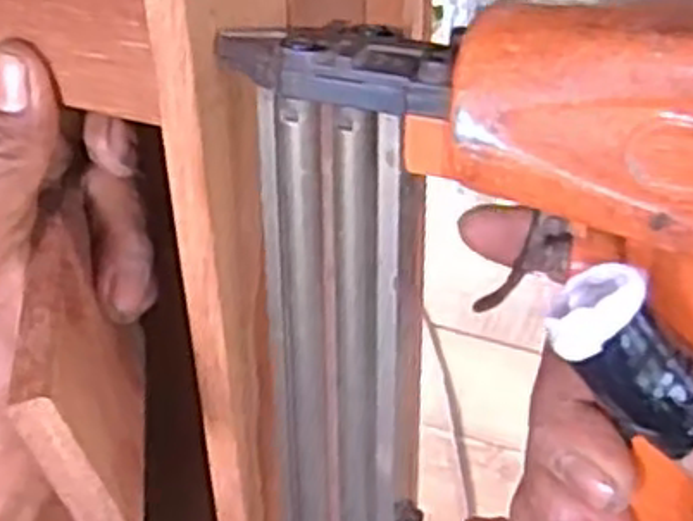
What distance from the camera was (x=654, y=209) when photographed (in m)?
0.224

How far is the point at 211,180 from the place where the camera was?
0.296m

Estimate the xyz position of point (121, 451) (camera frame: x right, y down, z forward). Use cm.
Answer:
(-6.3, 5.3, 29.8)

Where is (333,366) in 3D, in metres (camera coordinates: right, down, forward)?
(-0.004, 0.031, 0.308)

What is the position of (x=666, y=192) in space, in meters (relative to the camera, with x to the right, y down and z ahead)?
(0.066, -0.014, 0.221)

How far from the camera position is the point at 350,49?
0.259 metres

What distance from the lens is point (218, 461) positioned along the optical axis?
14.18 inches

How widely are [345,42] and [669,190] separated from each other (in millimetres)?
88

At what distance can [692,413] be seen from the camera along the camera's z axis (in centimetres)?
23.5

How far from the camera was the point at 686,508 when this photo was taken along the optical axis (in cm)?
27.3

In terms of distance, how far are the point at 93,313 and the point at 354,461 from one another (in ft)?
0.295

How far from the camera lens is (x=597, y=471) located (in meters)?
0.267

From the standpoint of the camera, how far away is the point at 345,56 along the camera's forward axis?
25.5 cm

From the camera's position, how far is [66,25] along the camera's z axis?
293mm

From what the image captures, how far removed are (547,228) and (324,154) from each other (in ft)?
0.197

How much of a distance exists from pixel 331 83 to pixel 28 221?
0.104 meters

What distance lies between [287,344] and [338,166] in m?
0.062
